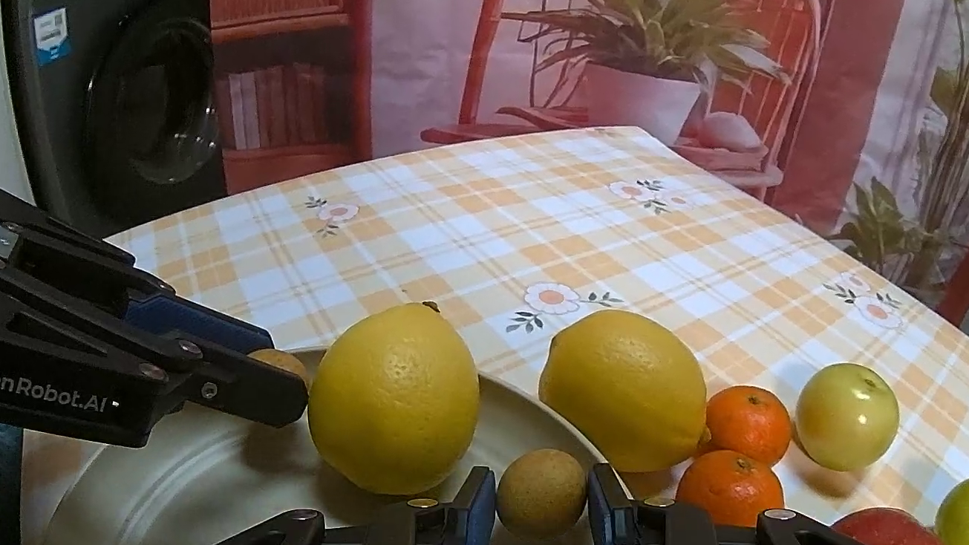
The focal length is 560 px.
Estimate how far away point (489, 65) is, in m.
0.574
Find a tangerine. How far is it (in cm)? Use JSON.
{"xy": [729, 484], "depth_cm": 17.3}
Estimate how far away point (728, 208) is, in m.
0.437
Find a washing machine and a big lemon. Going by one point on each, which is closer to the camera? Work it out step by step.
Washing machine: at (119, 136), depth: about 72.4 cm
Big lemon: at (395, 390), depth: about 15.6 cm
Compare the depths: 15.6 < 72.4
Closer to the camera: big lemon
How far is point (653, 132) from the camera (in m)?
0.624
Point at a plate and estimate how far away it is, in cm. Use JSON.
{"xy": [209, 474], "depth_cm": 17.4}
